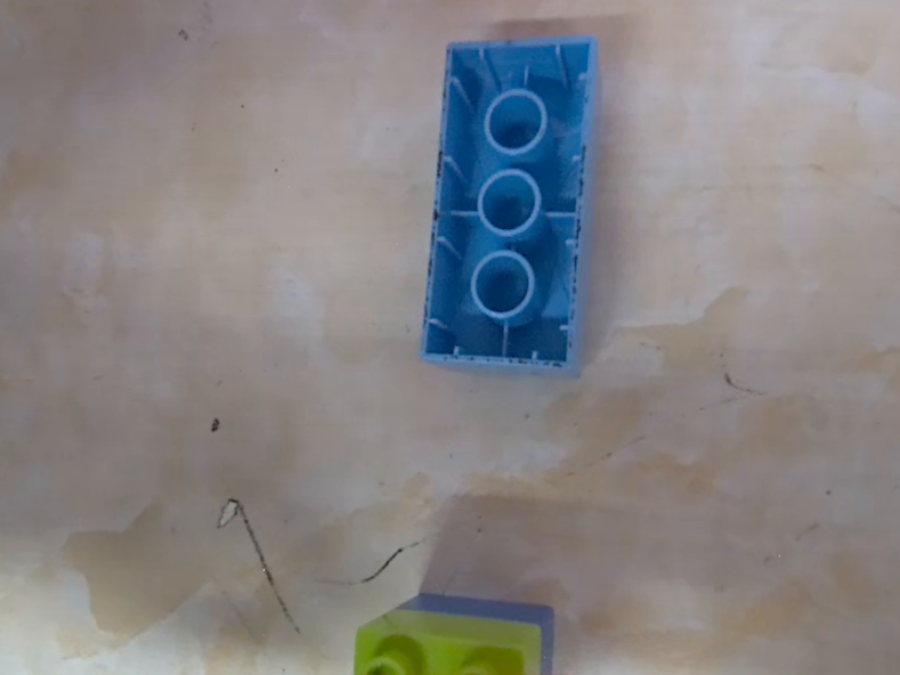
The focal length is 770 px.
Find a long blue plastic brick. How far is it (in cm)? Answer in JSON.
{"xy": [509, 222], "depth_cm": 16.7}
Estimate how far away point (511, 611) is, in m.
0.17
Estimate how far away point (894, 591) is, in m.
0.15
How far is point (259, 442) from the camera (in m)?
0.19
